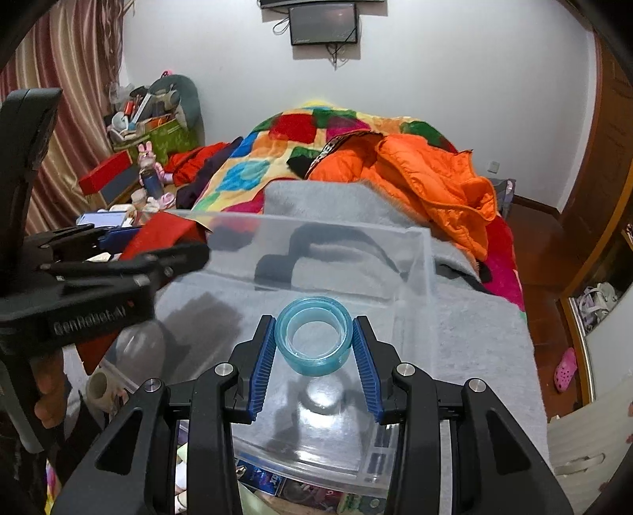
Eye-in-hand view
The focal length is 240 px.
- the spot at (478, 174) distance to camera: 56.9in.
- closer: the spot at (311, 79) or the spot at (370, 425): The spot at (370, 425).
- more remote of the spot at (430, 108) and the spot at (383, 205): The spot at (430, 108).
